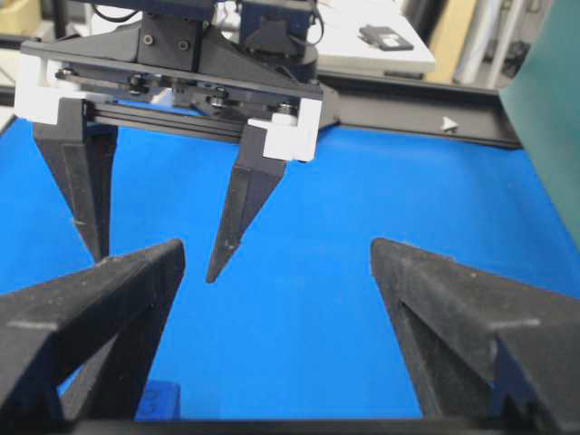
<question>Report the point-to-point distance between pixel (x=438, y=69) and pixel (x=430, y=299). I need it in cm. Return JSON.</question>
<answer>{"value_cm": 237.6}</answer>
<question>the depth at pixel (x=301, y=241)? I need it in cm. Return JSON.</question>
<answer>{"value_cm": 60.6}</answer>
<question>How much distance separates the camera from pixel (x=430, y=299)? I need it in cm. Return JSON.</question>
<answer>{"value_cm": 12.4}</answer>
<question>Which one is deeper in the image, pixel (x=264, y=365) or pixel (x=438, y=69)? Return JSON.</question>
<answer>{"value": "pixel (x=438, y=69)"}</answer>
<question>Relative to the camera, is pixel (x=35, y=258) nearer than pixel (x=421, y=318)? Return JSON.</question>
<answer>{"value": false}</answer>
<question>In this photo, does pixel (x=85, y=254) lie less than 22 centimeters from the point the shot was taken from? Return JSON.</question>
<answer>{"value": false}</answer>
